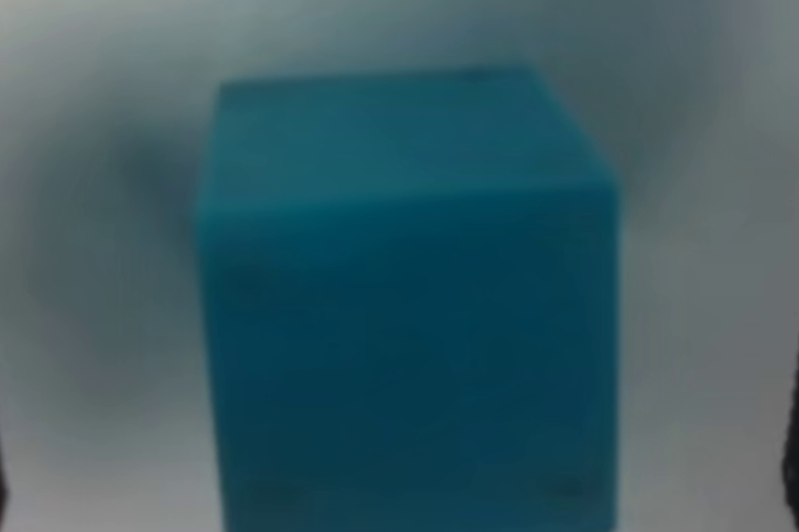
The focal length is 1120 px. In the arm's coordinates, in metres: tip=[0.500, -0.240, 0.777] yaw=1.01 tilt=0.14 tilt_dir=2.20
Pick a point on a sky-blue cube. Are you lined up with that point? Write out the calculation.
Sky-blue cube: pixel (407, 307)
Spot straight below the gripper: (379, 396)
Gap right in the image ≈ 0.001 m
Gap up in the image ≈ 0.015 m
Image right, in the arm's axes = (cos(yaw), sin(yaw)) = (cos(1.01), sin(1.01)) = (0.532, 0.847)
Image up, in the arm's axes = (-sin(yaw), cos(yaw)) = (-0.847, 0.532)
Move = gap right · image right + gap up · image up = 0.001 · (0.532, 0.847) + 0.015 · (-0.847, 0.532) = (-0.012, 0.009) m
New position = tip + move = (0.500, -0.240) + (-0.012, 0.009) = (0.488, -0.231) m
Length of the move = √((-0.012)² + 0.009²) = 0.015 m
Lined up (within 0.02 m)? 0.015 < 0.02, so yes
